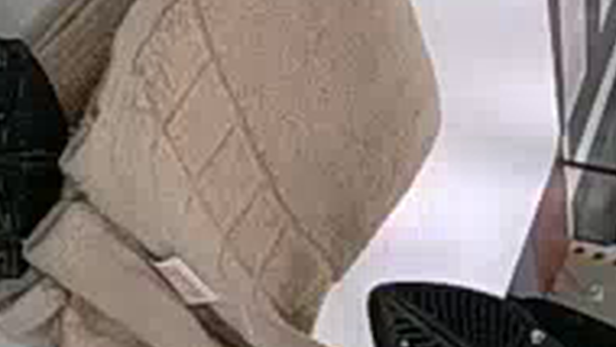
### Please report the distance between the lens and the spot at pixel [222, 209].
I'd say 24.0 cm.

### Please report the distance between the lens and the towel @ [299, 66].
I'd say 25.4 cm.

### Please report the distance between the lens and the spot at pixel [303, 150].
I'd say 27.2 cm.

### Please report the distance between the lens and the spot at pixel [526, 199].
I'd say 83.5 cm.

